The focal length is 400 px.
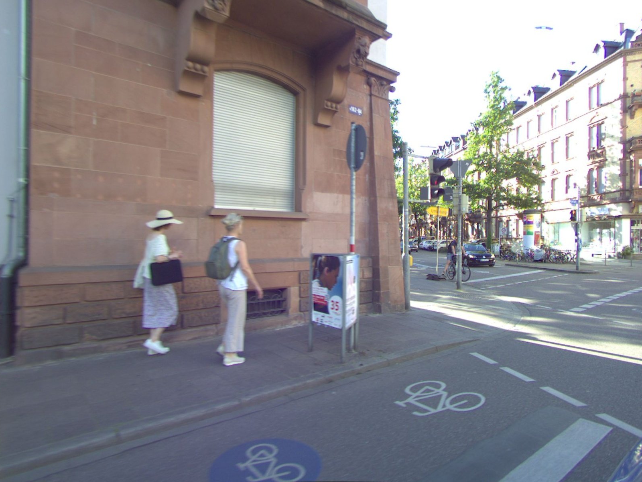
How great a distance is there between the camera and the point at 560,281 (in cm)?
1424

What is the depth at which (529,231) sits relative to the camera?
34.1 metres

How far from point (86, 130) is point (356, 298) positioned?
5094mm

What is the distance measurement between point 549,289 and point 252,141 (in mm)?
10284

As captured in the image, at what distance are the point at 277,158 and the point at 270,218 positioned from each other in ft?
3.59

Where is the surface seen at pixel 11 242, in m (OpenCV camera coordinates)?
(-3.79, 0.01, 5.04)

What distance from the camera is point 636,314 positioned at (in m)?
8.00

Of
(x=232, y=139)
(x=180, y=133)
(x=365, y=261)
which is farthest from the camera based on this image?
(x=365, y=261)

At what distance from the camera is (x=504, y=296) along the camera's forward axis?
10765 millimetres

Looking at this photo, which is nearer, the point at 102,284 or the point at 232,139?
the point at 102,284

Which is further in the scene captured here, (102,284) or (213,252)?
(102,284)

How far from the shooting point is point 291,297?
6835 millimetres

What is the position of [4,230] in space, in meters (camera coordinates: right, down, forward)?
(-3.84, -0.12, 4.98)

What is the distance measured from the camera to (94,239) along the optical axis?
510 centimetres

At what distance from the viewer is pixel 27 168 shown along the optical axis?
482cm

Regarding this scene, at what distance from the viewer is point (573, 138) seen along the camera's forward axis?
37.9 meters

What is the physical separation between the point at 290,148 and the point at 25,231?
159 inches

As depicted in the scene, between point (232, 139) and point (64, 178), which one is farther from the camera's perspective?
point (232, 139)

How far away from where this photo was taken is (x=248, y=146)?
6660 mm

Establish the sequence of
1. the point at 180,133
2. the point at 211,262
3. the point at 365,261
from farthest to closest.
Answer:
the point at 365,261
the point at 180,133
the point at 211,262

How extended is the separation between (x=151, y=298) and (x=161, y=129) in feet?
7.32

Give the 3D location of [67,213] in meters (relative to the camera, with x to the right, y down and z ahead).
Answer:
(-3.06, -0.32, 4.93)

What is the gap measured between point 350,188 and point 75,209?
459cm
